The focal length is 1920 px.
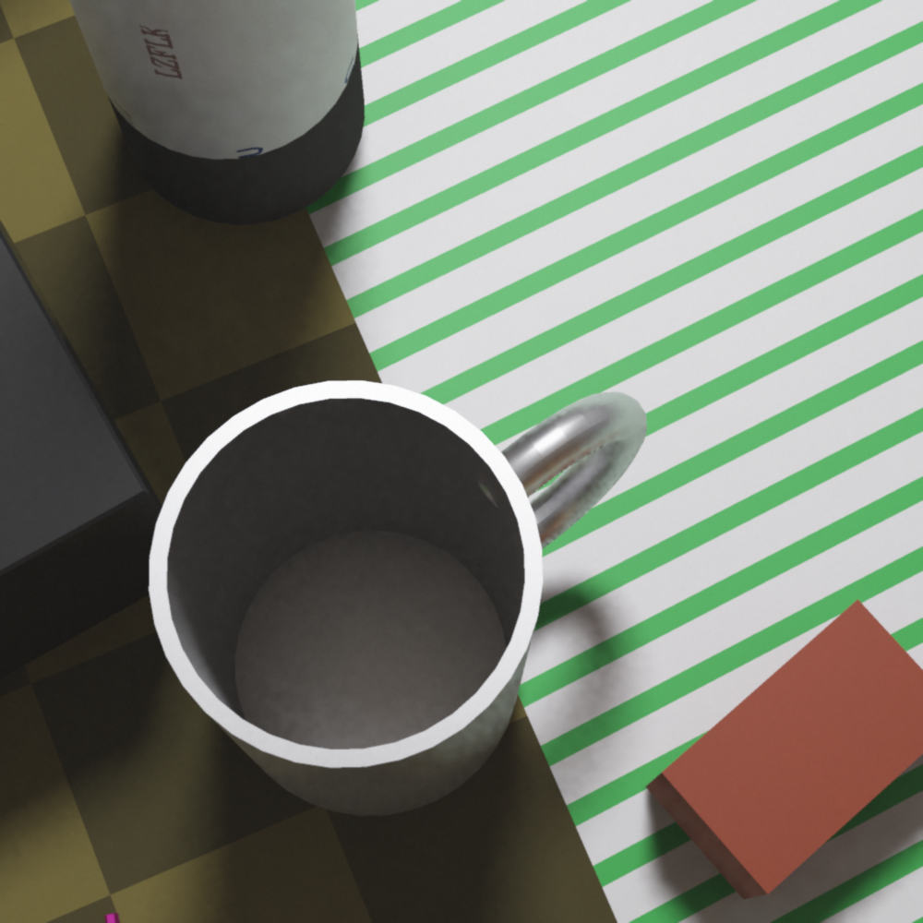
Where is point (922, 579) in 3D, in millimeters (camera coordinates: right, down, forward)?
(108, 28, 449)

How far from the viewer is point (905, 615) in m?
0.447

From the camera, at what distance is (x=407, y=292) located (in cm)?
46.6

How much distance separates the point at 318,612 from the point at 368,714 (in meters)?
0.026

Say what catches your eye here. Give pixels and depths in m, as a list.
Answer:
- block (799,754): 0.405 m

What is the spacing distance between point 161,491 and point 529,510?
143 mm

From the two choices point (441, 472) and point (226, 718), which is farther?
point (441, 472)

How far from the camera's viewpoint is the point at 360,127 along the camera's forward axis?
47.0cm

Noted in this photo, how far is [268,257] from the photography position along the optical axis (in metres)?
0.468

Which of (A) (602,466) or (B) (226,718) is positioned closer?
(B) (226,718)

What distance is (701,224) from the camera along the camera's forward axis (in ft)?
1.545

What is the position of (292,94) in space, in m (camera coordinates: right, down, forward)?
(-0.036, -0.079, 0.411)

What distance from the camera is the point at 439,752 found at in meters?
0.341

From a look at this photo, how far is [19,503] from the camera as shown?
0.374 m

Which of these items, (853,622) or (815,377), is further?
(815,377)

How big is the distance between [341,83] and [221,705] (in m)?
0.165

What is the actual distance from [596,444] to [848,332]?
0.421 feet

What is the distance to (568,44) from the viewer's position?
483 mm
